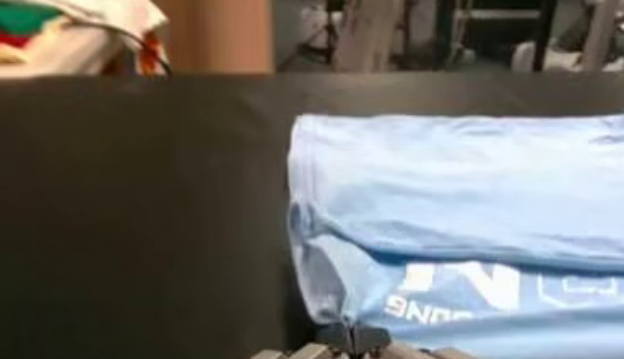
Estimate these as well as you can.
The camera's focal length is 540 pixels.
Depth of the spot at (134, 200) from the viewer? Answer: The depth is 13.9 in.
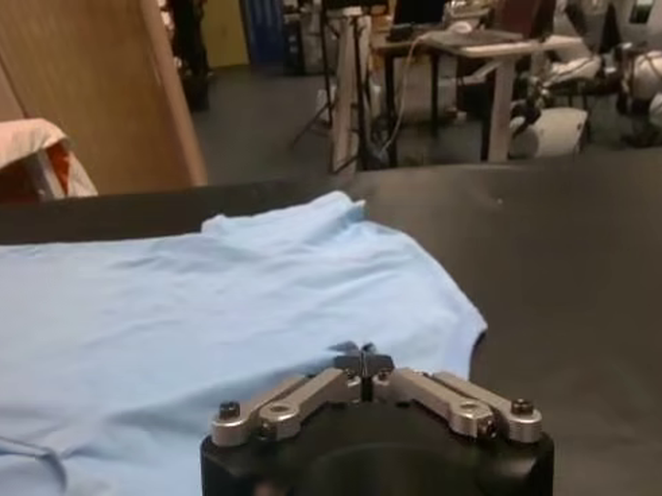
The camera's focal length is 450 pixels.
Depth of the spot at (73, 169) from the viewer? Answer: The depth is 47.4 in.
